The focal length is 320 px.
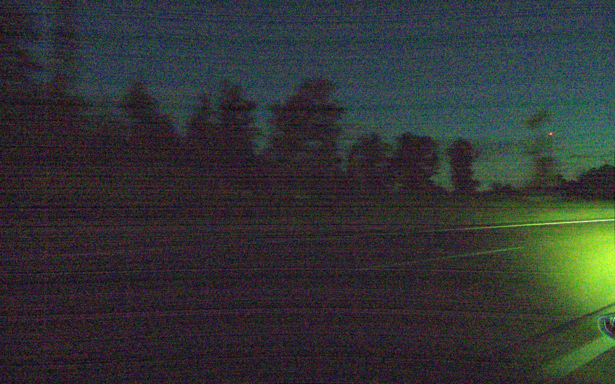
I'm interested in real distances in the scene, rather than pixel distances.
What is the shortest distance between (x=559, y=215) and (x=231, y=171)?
39.8 meters

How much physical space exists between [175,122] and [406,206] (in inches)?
1958

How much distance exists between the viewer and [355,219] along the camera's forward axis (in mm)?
12237

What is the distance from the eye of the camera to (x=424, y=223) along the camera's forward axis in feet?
45.9

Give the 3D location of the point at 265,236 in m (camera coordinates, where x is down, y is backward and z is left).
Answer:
(1.27, -9.98, 1.41)

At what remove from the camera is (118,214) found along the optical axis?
27.2 ft

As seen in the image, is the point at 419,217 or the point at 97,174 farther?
the point at 97,174

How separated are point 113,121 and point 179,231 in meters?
46.0

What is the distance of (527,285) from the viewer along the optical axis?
17.2 feet

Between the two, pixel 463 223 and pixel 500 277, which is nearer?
pixel 500 277

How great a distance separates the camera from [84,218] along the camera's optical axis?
791cm

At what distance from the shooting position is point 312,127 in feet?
217

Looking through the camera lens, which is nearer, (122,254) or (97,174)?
(122,254)

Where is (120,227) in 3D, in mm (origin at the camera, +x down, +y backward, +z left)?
(837, -8294, 4978)

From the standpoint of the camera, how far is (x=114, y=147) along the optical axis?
39.6 metres

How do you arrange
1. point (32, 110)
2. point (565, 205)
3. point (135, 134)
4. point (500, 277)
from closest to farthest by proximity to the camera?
point (500, 277)
point (565, 205)
point (32, 110)
point (135, 134)

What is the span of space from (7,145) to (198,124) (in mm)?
22300

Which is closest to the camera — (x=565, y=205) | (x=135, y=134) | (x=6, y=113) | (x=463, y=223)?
(x=463, y=223)

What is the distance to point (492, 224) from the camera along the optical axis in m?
15.7

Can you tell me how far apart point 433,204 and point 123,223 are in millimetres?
12438

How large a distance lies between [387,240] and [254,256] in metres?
4.43

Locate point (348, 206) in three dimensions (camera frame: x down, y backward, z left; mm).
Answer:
(464, -12273, -1509)

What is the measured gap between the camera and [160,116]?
52.4 m
